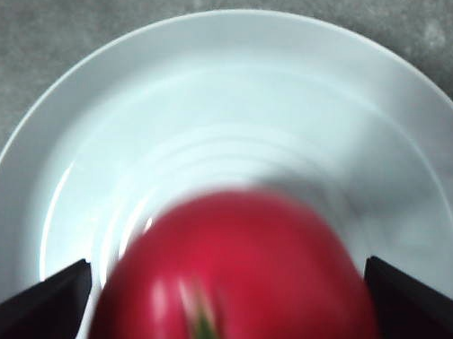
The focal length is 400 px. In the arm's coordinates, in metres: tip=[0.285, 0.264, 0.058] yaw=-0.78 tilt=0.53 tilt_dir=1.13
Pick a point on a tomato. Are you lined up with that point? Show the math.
Tomato: at (238, 291)
Where the gripper would land: (230, 270)
Error right in the image ≈ 0.008 m
Error up in the image ≈ 0.000 m
Image right, in the arm's axes = (cos(yaw), sin(yaw)) = (cos(-0.78), sin(-0.78)) = (0.711, -0.703)
Image up, in the arm's axes = (-sin(yaw), cos(yaw)) = (0.703, 0.711)
Move = error right · image right + error up · image up = 0.008 · (0.711, -0.703) + 0.000 · (0.703, 0.711) = (0.006, -0.006) m
Goal = tip + move = (0.285, 0.264) + (0.006, -0.006) = (0.291, 0.258) m
Distance to move = √(0.006² + (-0.006)²) = 0.008 m
Lined up (within 0.02 m)? 0.008 < 0.02, so yes
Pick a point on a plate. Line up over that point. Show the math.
Plate: at (229, 93)
Where the gripper would land: (230, 270)
Error right in the image ≈ -0.005 m
Error up in the image ≈ 0.063 m
Image right, in the arm's axes = (cos(yaw), sin(yaw)) = (cos(-0.78), sin(-0.78)) = (0.711, -0.703)
Image up, in the arm's axes = (-sin(yaw), cos(yaw)) = (0.703, 0.711)
Move = error right · image right + error up · image up = -0.005 · (0.711, -0.703) + 0.063 · (0.703, 0.711) = (0.041, 0.048) m
Goal = tip + move = (0.285, 0.264) + (0.041, 0.048) = (0.326, 0.312) m
Distance to move = √(0.041² + 0.048²) = 0.063 m
Lined up before the move (within 0.02 m)? 0.063 ≥ 0.02, so no
